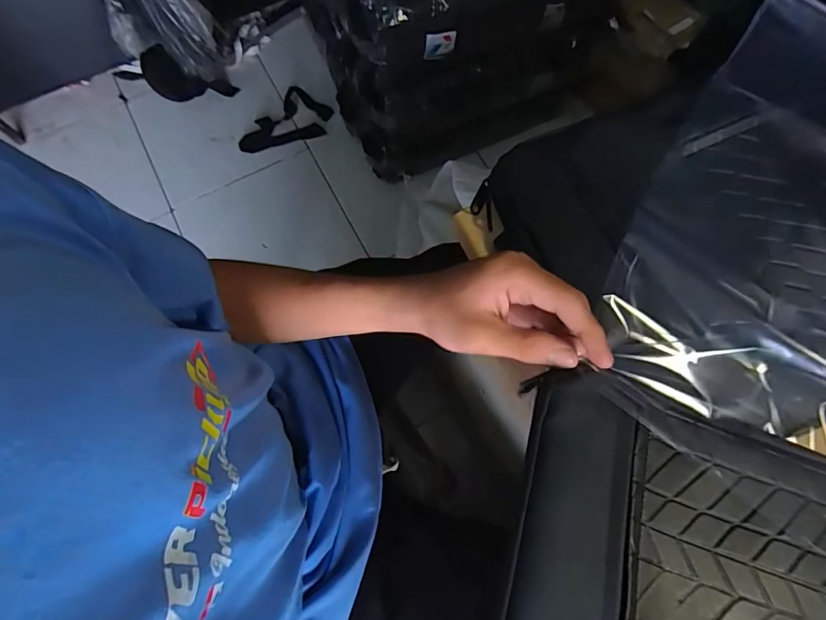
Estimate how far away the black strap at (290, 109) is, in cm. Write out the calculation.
Endpoints: (242, 151), (305, 91)
True size ≈ 24.6 cm
Size in the image = √((305 − 242)² + (151 − 91)²) = 87 px
Focal length ≈ 460 px
Distance = focal length × true size ÷ size in the image = 460 × 24.6 ÷ 87 = 130.1 cm
